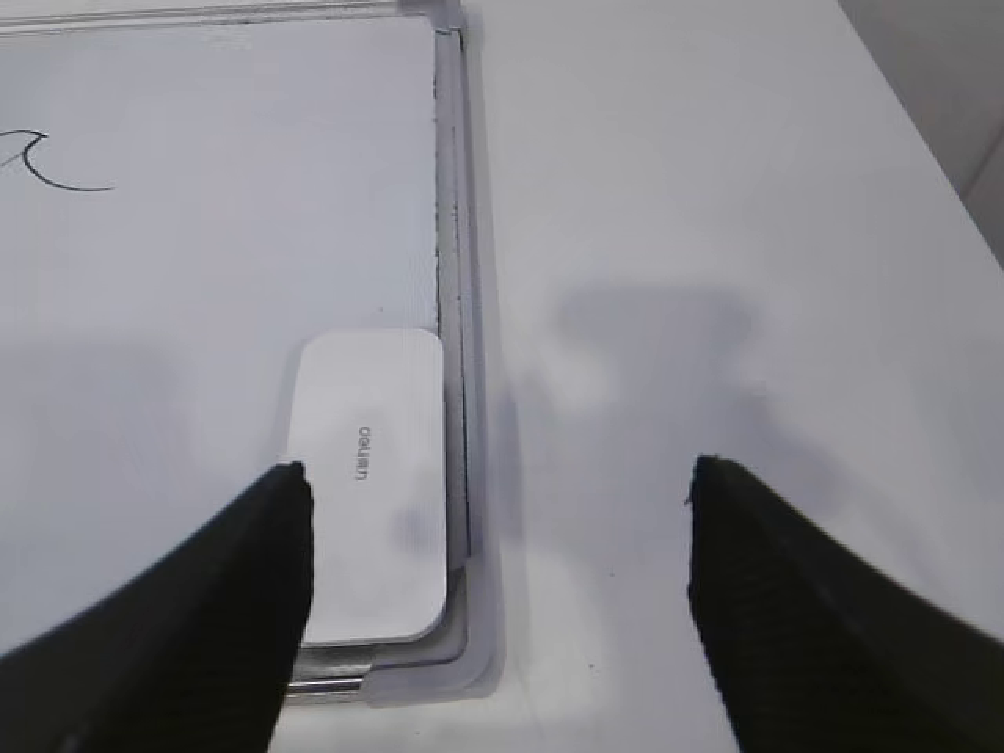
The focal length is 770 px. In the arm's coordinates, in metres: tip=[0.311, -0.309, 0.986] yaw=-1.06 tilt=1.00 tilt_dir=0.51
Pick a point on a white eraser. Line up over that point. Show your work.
White eraser: at (371, 479)
Where the gripper would land: (492, 702)
Gap right in the image ≈ -0.044 m
Gap up in the image ≈ 0.071 m
Image right, in the arm's axes = (cos(yaw), sin(yaw)) = (cos(-1.06), sin(-1.06)) = (0.489, -0.872)
Image up, in the arm's axes = (-sin(yaw), cos(yaw)) = (0.872, 0.489)
Move = gap right · image right + gap up · image up = -0.044 · (0.489, -0.872) + 0.071 · (0.872, 0.489) = (0.040, 0.073) m
Goal = tip + move = (0.311, -0.309) + (0.040, 0.073) = (0.351, -0.236) m
Distance to move = √(0.040² + 0.073²) = 0.083 m
Lined up before the move (within 0.02 m)? 0.083 ≥ 0.02, so no
